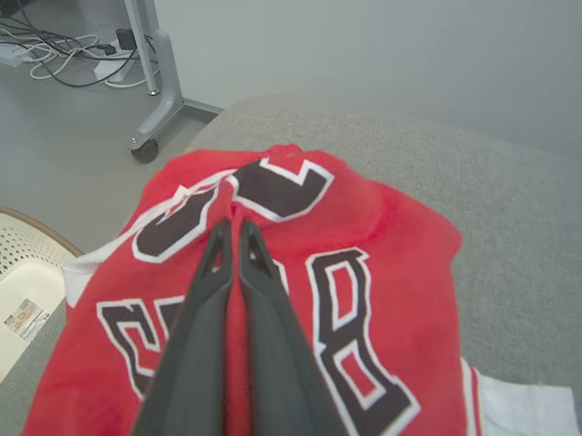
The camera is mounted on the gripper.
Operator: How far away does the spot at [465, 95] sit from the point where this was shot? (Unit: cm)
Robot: 56 centimeters
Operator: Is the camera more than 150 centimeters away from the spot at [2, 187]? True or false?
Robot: false
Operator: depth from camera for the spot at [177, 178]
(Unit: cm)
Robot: 18 centimeters
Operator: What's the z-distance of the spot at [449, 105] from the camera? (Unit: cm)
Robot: 58 centimeters
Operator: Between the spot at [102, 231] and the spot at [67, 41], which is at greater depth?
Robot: the spot at [67, 41]
